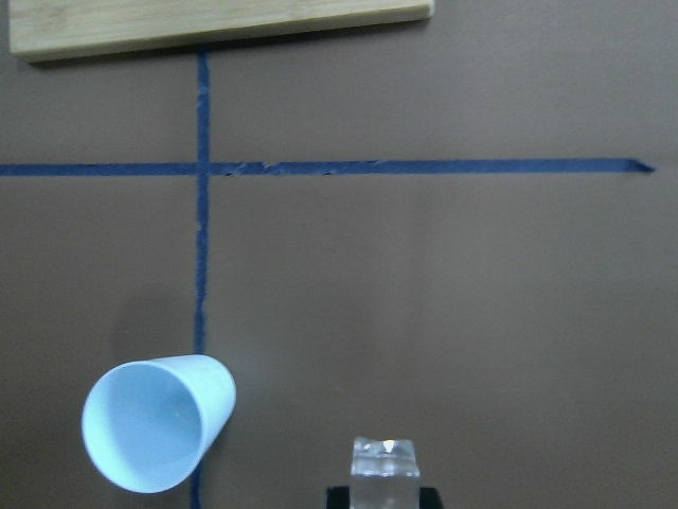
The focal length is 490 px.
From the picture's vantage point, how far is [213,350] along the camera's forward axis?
0.370m

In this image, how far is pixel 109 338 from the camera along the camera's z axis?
382mm

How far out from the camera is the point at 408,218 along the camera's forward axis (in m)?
0.352

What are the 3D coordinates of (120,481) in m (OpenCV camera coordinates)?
(-0.132, 0.137, 0.293)

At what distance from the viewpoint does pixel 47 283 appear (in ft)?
1.282

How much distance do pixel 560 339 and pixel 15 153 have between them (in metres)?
0.444

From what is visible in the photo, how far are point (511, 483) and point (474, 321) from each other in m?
0.113

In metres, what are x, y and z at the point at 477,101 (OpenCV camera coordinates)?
(0.097, -0.108, 0.348)

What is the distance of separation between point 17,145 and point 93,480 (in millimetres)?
275

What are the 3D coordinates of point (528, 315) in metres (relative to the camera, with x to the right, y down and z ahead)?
(0.130, 0.043, 0.340)

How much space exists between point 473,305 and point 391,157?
121mm

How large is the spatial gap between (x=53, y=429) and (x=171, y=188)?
214 mm

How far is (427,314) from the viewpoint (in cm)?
34.9

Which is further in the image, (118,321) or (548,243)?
(118,321)

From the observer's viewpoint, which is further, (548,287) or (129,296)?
(129,296)

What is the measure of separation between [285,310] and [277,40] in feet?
0.665

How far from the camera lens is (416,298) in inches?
13.79

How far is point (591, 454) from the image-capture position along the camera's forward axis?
13.06 inches

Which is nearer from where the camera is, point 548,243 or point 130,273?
point 548,243

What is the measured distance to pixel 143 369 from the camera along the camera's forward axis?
0.318m

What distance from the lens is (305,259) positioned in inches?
14.25
